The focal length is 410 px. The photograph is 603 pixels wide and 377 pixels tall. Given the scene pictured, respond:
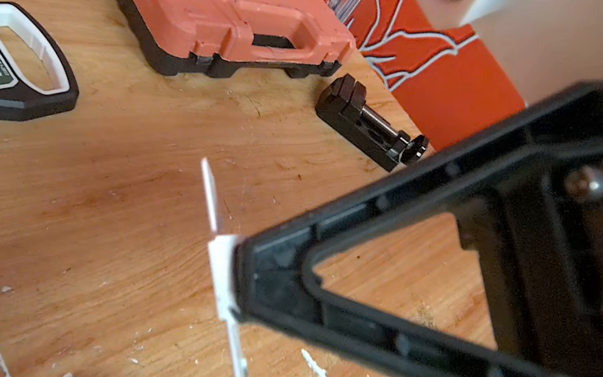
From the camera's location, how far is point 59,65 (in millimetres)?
268

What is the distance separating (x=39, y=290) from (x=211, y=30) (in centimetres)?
23.4

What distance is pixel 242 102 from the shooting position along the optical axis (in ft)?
1.309

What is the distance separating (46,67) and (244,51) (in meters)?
0.171

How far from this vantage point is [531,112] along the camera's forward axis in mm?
103

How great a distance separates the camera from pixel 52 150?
247 millimetres

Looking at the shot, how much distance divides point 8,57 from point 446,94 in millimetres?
590

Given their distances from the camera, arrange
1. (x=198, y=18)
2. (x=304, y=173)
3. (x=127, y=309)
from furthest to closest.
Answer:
(x=304, y=173), (x=198, y=18), (x=127, y=309)

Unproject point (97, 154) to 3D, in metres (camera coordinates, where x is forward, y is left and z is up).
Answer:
(0.266, 0.142, 0.022)

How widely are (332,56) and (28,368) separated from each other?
41.1cm

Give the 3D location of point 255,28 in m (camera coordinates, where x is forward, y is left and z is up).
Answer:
(0.401, 0.048, 0.150)

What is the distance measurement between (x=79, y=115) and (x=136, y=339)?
15.5 centimetres

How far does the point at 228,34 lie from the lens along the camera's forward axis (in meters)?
0.354

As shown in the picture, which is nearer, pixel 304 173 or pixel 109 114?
pixel 109 114

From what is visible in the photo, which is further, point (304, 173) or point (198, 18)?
point (304, 173)

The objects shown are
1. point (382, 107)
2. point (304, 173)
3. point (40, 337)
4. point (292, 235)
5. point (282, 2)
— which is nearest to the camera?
point (292, 235)

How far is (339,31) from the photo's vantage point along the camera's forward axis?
0.485m

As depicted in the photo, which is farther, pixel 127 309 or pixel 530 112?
pixel 127 309

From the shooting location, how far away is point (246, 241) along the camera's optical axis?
9.5 cm

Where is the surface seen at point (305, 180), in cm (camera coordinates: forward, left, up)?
(38.9, -0.1, 0.8)

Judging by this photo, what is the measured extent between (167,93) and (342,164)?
194mm

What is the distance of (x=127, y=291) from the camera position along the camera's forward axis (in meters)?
0.229

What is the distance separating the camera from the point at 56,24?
30.8 centimetres
